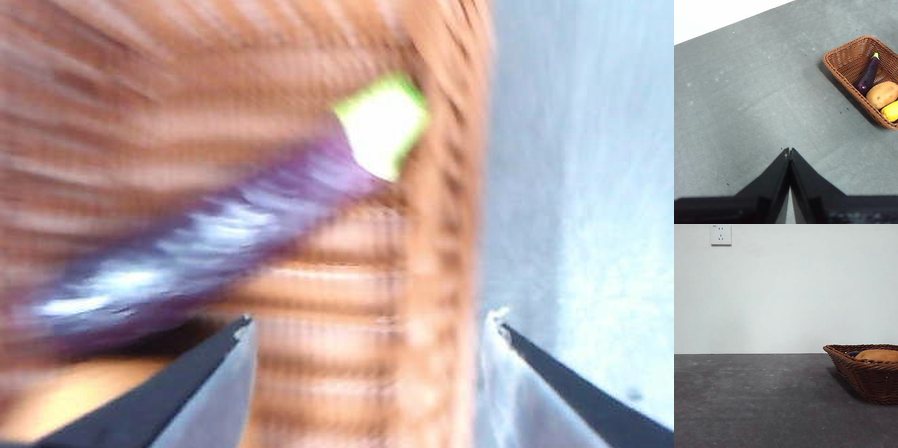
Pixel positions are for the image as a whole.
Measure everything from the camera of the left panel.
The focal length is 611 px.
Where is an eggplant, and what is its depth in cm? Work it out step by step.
Location: (208, 243)
Endpoints: (207, 195), (252, 270)
Span in pixels = √((252 - 207)² + (270 - 195)²) = 87 px
Real span ≈ 3.1 cm
Depth = focal length · real span / span in pixels = 611 · 3.1 / 87 = 21.8 cm
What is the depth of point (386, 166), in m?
0.200
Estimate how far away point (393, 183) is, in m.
0.230
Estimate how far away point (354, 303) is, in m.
0.236
